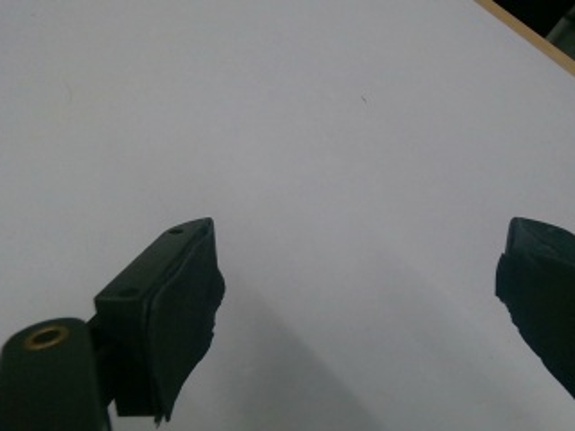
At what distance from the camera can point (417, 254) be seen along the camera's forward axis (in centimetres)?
17.0

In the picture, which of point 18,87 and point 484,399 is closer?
point 484,399

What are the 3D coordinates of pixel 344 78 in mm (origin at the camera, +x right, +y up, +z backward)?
(34, 82, -230)

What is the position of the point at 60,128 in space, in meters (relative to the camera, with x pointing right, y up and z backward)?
(-0.089, 0.034, -0.162)

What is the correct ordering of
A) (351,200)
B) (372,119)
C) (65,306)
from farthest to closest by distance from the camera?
(372,119), (351,200), (65,306)

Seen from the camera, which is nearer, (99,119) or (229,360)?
(229,360)

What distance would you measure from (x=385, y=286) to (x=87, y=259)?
4.30 inches

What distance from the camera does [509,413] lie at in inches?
5.45

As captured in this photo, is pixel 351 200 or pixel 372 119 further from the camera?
pixel 372 119

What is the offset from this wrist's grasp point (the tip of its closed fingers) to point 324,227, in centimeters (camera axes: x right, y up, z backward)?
(-0.4, 0.1, -5.5)

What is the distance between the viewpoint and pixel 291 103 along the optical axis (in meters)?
0.205

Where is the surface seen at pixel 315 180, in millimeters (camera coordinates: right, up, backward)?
(13, 16, -180)

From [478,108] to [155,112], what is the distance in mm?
202

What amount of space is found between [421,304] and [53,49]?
197 mm

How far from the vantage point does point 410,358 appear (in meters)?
0.142

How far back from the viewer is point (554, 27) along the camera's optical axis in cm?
129.5

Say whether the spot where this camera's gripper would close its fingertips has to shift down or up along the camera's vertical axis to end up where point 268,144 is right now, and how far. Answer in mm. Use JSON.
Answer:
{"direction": "up", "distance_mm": 40}

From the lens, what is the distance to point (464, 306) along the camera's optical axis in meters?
0.160

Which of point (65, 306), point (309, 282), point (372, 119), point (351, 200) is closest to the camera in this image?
point (65, 306)

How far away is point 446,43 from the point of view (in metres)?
0.290

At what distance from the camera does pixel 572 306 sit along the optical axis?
0.067 meters

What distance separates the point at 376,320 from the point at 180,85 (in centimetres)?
14.1

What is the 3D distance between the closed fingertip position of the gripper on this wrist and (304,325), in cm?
4.6

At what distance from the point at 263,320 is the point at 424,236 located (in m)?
0.086

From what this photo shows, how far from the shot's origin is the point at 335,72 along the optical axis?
231 millimetres

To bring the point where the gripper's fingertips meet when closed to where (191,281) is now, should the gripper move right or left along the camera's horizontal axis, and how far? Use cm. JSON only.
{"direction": "left", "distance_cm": 3.9}

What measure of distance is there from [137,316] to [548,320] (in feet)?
0.251
